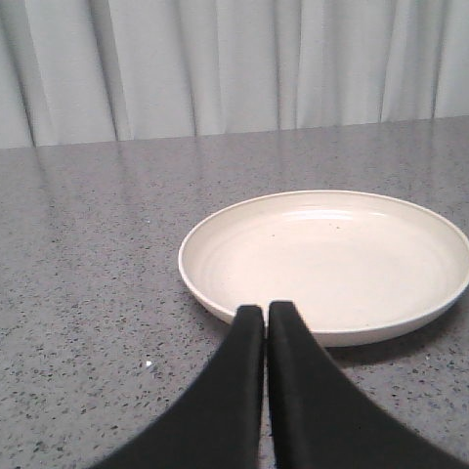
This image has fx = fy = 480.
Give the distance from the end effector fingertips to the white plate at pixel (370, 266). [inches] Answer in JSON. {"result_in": 9.4}
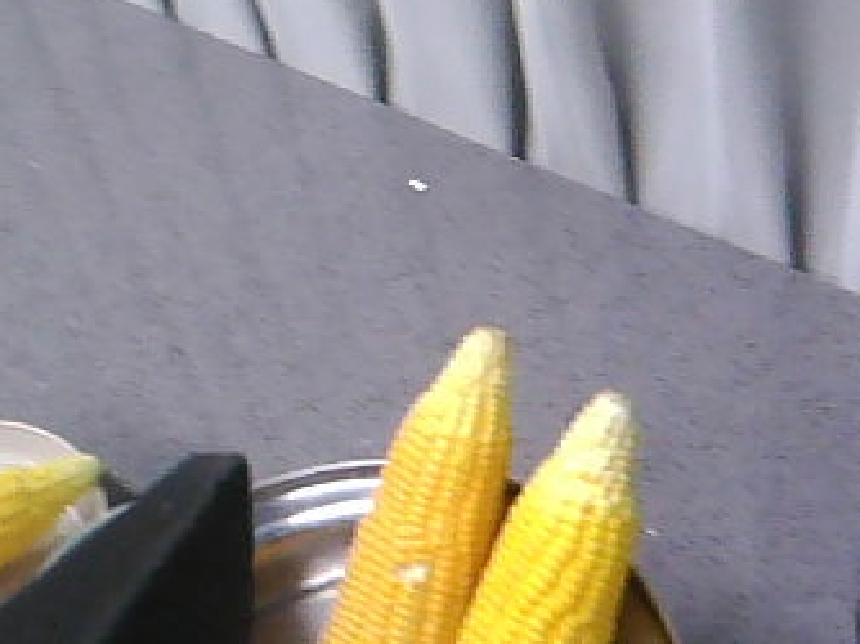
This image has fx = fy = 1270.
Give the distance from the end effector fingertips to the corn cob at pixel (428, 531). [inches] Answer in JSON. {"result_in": 12.3}
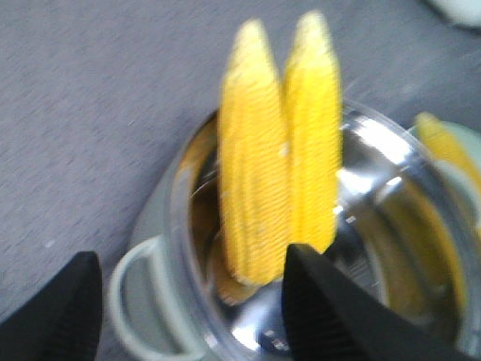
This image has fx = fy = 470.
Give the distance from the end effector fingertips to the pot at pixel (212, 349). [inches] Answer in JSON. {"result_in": 5.7}
